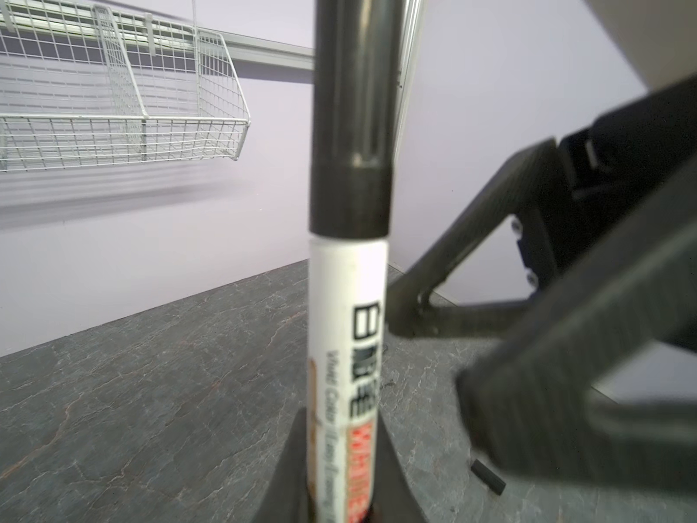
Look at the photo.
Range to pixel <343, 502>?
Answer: Around 2.1 inches.
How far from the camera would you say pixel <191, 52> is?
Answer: Somewhere near 14.8 inches.
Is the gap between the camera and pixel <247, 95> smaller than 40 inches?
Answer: yes
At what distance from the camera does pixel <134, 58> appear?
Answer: Estimated at 13.7 inches.
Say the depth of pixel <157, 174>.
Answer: It's roughly 17.2 inches from the lens.
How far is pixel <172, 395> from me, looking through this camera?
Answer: Depth: 14.5 inches.
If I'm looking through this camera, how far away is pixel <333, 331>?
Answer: I'd estimate 1.9 inches.
